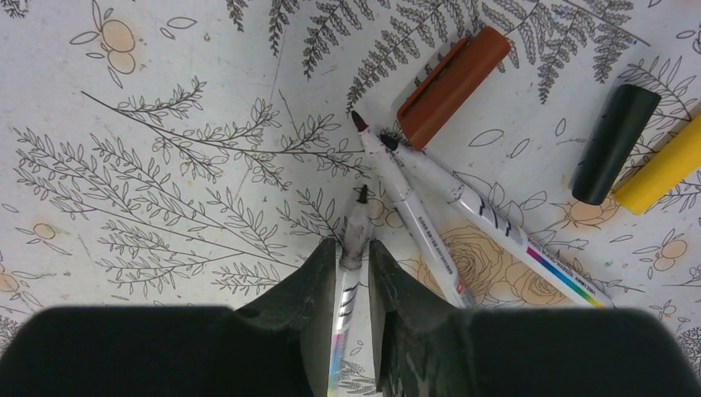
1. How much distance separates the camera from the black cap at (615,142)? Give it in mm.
approx. 121 millimeters
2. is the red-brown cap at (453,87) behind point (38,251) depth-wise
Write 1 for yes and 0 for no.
0
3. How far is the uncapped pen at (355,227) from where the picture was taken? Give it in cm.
approx. 14.5 centimeters
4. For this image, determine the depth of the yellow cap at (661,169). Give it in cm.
approx. 12.6 centimeters
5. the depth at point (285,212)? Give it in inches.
approx. 5.7 inches
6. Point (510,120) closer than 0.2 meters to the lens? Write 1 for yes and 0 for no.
1
